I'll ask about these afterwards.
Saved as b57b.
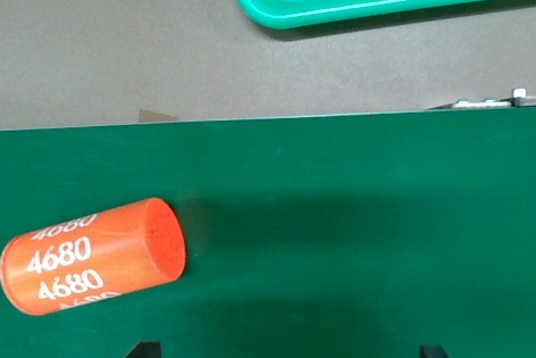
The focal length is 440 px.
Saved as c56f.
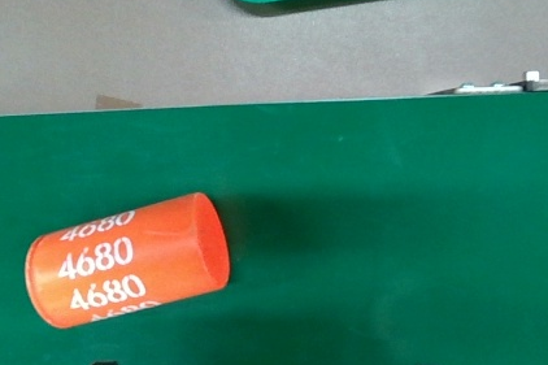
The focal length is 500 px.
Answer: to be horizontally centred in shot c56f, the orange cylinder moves right.
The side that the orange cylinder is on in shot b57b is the left.
